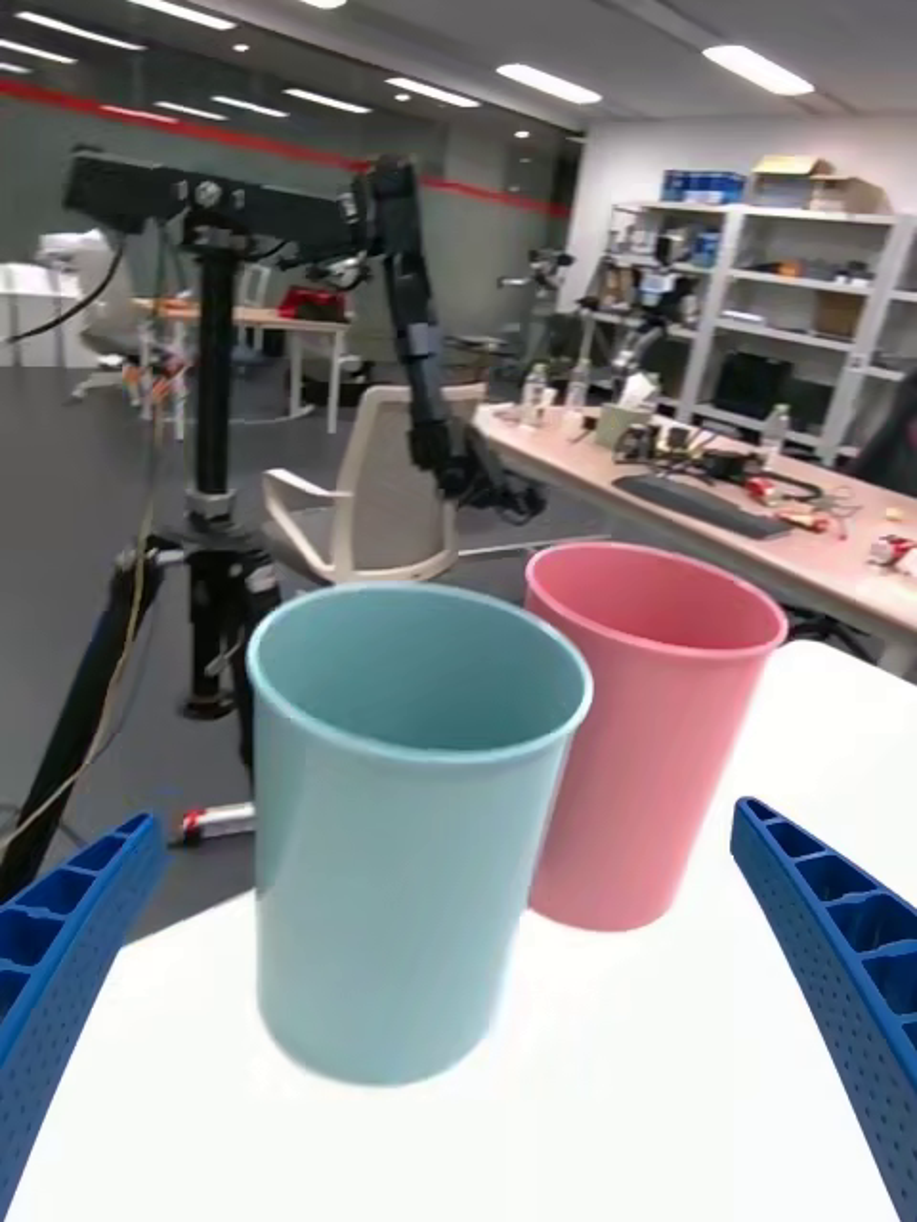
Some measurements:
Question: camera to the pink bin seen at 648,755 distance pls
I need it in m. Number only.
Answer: 0.436

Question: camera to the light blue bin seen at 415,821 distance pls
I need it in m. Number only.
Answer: 0.304

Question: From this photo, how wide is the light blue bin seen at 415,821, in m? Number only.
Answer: 0.138

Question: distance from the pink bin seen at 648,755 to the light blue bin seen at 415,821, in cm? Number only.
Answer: 18.4

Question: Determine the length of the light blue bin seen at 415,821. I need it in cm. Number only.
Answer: 26.6

